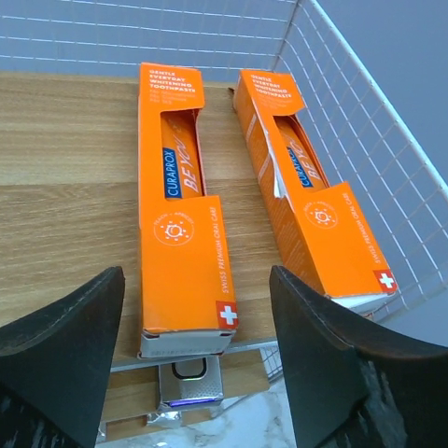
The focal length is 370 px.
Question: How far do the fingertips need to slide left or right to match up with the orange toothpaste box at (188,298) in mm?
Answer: 2 to the left

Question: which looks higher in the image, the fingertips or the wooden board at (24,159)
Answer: the wooden board at (24,159)

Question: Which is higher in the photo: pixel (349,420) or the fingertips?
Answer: the fingertips

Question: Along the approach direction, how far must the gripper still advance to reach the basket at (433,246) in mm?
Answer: 10

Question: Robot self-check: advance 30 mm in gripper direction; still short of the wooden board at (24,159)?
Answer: yes

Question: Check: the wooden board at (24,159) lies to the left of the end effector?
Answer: yes

